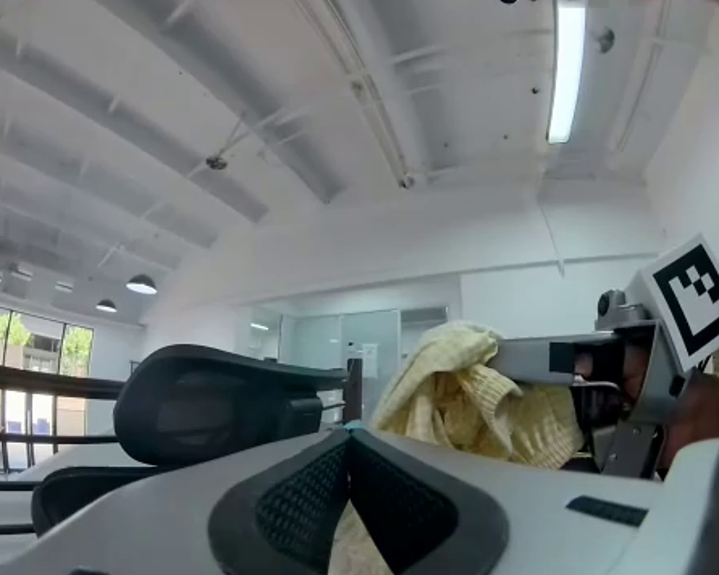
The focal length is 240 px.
Q1. Is point <206, 339> more than 300 centimetres from where the picture was taken? Write 1 for yes and 0 for no.
A1. 1

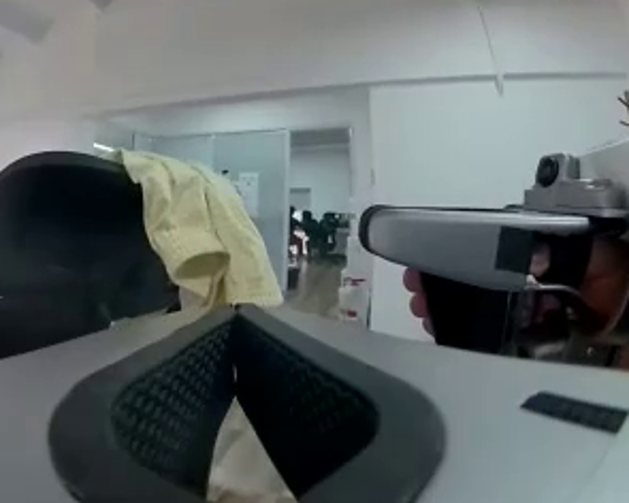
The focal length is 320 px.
Q2. Is point <126, 218> more than 10 centimetres from where the picture was taken? Write 1 for yes and 0 for no.
A2. 1

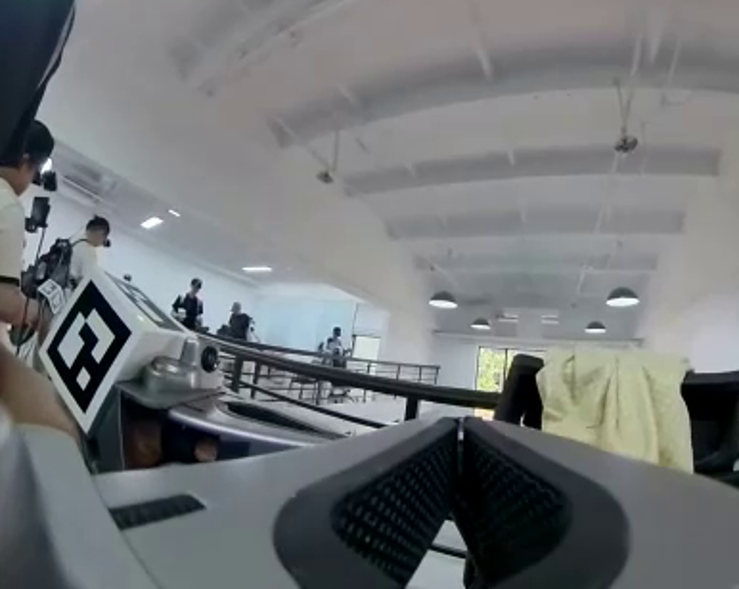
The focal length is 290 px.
Q3. Is point <468, 308> more than 1000 centimetres from where the picture was taken? Write 1 for yes and 0 for no.
A3. 0

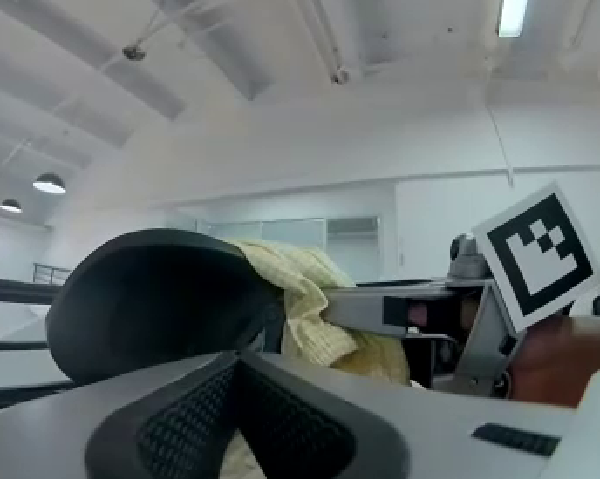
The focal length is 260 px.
Q4. Is point <47, 44> more than 400 centimetres from where the picture was taken? Write 1 for yes and 0 for no.
A4. 0

